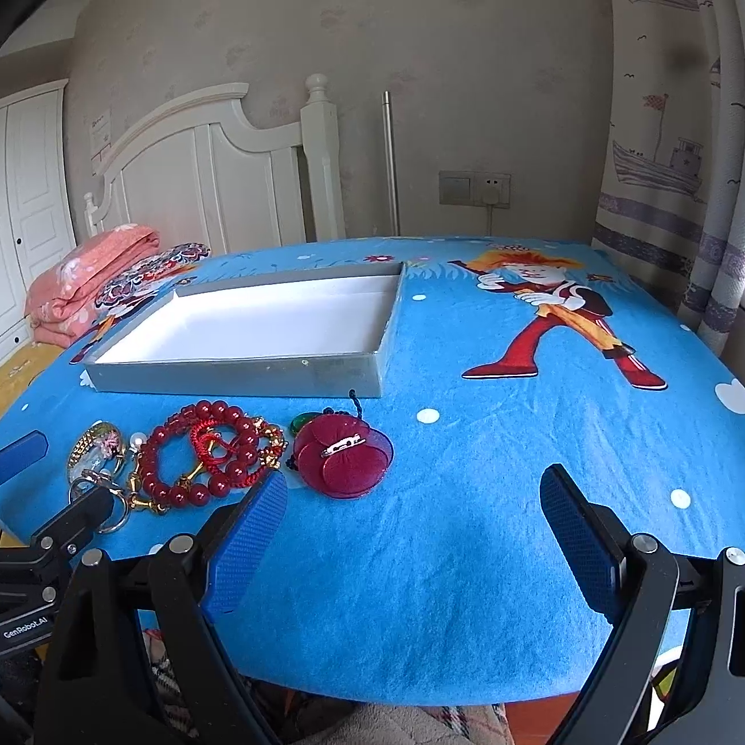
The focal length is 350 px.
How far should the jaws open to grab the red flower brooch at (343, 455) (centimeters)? approximately 4.1 centimeters
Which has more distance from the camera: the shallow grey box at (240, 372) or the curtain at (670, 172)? the curtain
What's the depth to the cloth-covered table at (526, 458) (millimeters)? approximately 170 millimeters
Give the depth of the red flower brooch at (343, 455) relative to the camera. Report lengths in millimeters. approximately 150 millimeters
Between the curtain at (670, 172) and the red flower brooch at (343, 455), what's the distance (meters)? approximately 0.579 meters
